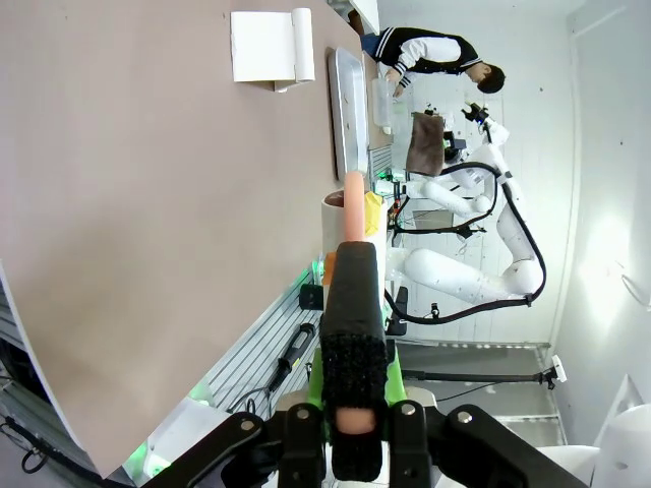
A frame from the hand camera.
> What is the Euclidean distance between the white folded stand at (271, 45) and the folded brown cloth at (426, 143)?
59.3 centimetres
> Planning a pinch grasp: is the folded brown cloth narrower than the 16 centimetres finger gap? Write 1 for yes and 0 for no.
1
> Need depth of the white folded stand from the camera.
44.1 centimetres
